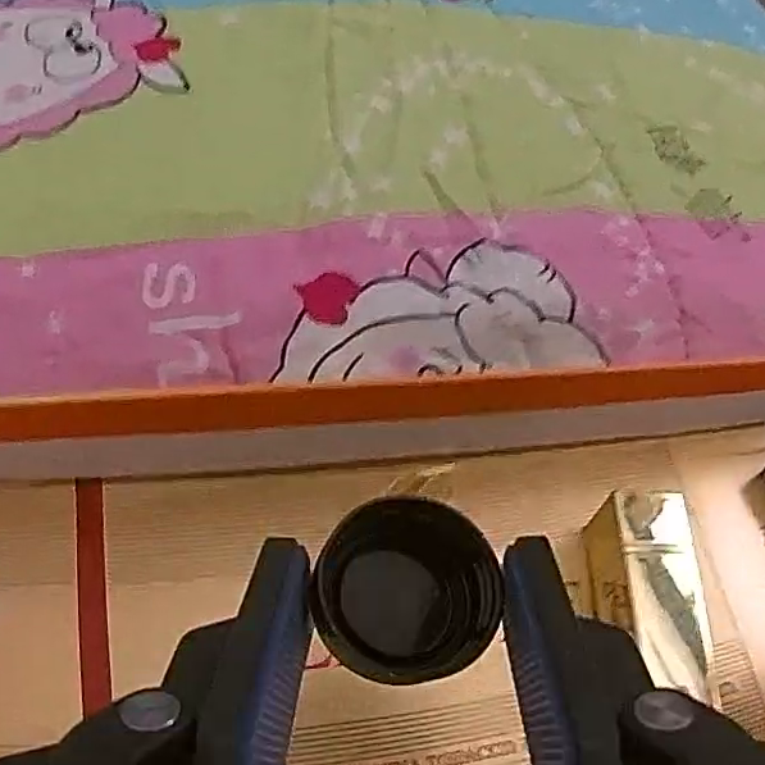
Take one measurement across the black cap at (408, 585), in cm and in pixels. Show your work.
Physical span ≈ 3.1 cm
Edge pixels: (408, 496), (408, 684)
Span in pixels = 684 - 496 = 188 px
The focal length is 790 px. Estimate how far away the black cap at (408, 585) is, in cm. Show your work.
Distance = focal length · physical span / span in pixels = 790 · 3.1 / 188 = 13.0 cm
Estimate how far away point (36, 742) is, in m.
0.131
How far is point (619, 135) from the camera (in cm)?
28.5
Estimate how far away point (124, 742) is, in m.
0.072
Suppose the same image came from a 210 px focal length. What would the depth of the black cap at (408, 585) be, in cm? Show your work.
Distance = focal length · physical span / span in pixels = 210 · 3.1 / 188 = 3.5 cm
